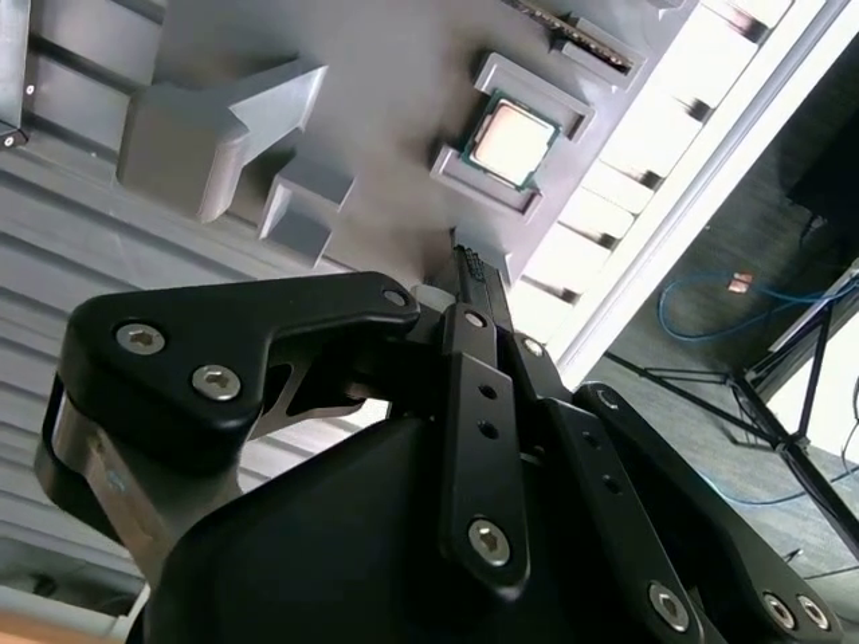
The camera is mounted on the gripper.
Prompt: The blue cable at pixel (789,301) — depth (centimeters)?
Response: 126.3 cm

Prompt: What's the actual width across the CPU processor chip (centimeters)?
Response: 3.4 cm

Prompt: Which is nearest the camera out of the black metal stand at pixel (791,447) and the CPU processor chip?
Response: the CPU processor chip

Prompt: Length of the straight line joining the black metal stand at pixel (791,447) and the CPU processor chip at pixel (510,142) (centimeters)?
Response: 105.4 cm

